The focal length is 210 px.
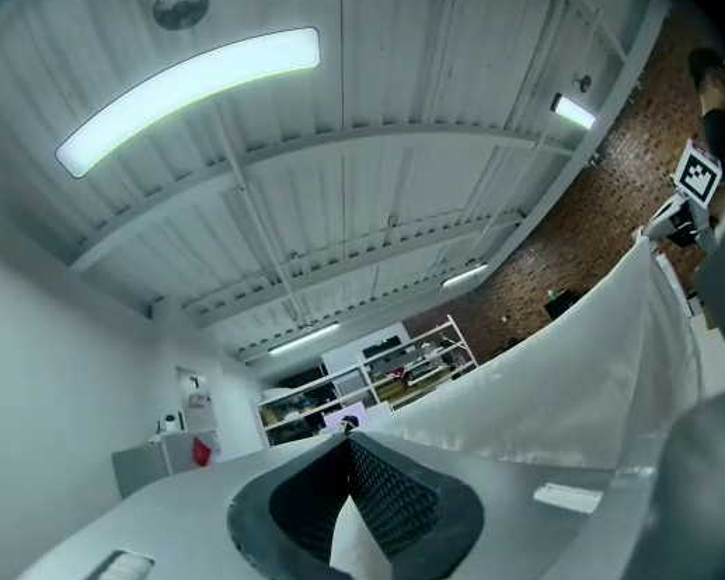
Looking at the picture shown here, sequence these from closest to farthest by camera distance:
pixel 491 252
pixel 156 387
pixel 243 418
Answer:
1. pixel 156 387
2. pixel 243 418
3. pixel 491 252

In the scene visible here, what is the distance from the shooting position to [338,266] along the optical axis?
257.5 cm

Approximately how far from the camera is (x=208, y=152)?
1.012 m

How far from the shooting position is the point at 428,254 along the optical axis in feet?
11.458

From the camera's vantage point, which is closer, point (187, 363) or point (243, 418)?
point (187, 363)

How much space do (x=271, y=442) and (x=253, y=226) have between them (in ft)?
10.509

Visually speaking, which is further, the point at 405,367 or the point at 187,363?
the point at 405,367

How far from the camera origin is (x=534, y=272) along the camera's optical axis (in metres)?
3.590

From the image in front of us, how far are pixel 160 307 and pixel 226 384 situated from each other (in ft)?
4.818

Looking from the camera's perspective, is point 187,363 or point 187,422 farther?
point 187,363

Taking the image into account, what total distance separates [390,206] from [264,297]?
172.6 centimetres

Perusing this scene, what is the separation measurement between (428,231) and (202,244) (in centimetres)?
267.5

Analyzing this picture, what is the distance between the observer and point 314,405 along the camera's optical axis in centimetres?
318.6

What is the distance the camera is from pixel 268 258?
2.011 meters

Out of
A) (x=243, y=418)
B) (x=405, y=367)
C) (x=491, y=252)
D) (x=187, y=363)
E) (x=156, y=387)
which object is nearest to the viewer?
(x=156, y=387)

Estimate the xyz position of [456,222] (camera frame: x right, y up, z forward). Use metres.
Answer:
(1.378, 1.017, 3.014)

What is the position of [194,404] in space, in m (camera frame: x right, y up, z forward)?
(-1.482, -0.975, 1.357)

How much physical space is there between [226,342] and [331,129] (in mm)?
3197

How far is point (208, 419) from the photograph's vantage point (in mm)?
1437

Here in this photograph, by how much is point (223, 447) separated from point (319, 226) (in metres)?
2.363

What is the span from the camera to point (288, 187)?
1525mm

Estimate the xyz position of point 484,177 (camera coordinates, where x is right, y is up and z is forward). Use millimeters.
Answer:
(1506, 1419, 2366)

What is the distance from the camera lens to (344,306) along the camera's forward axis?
374.8cm
